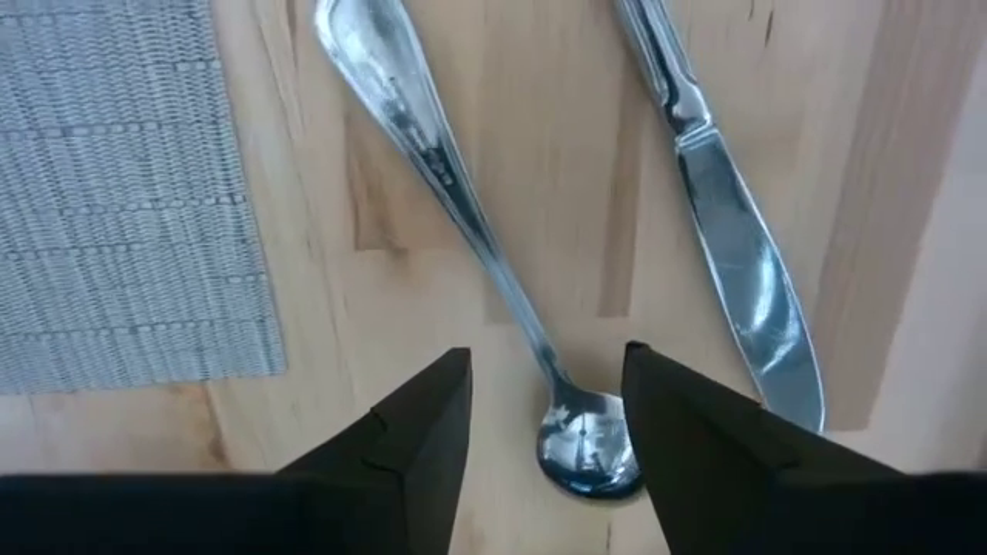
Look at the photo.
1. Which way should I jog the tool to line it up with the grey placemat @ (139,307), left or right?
left
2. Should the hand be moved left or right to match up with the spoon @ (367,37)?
left
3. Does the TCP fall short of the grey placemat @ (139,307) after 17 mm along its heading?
Yep.
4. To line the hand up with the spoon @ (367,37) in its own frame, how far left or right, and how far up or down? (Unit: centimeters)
left: 4.2; up: 6.8
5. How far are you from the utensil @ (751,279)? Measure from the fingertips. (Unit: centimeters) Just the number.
7.8
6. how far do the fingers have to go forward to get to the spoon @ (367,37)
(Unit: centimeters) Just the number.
3.8
